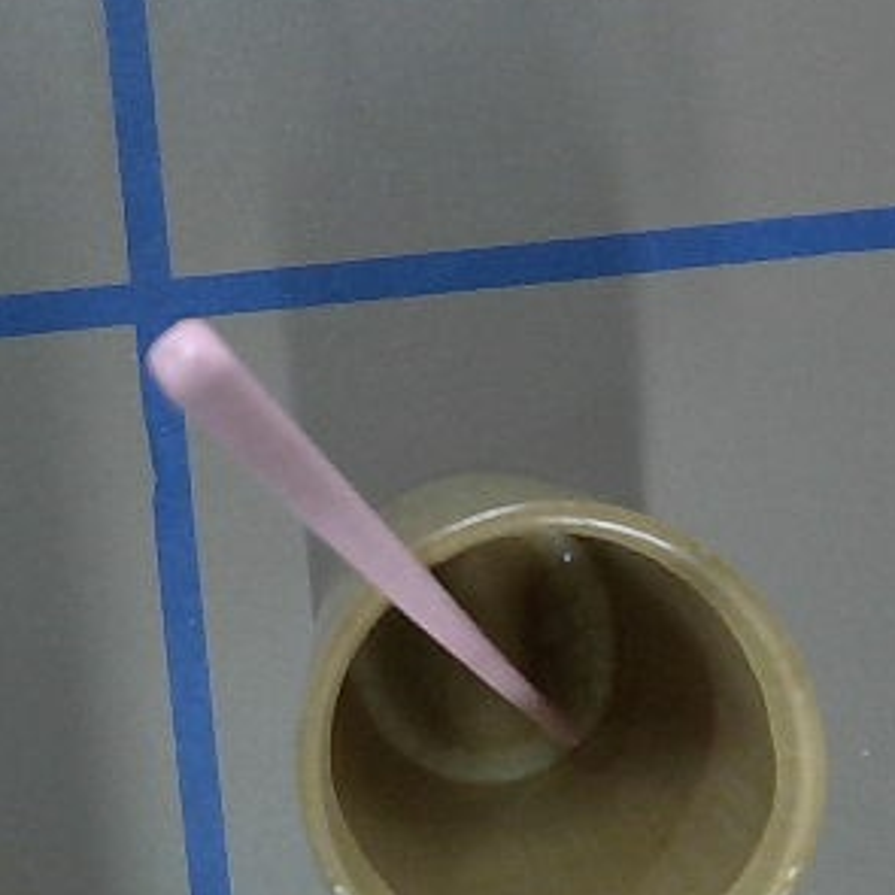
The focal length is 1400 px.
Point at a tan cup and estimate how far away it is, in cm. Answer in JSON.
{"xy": [556, 890], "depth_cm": 26.0}
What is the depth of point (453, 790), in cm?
32.7
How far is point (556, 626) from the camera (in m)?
0.334
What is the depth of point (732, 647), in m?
0.225
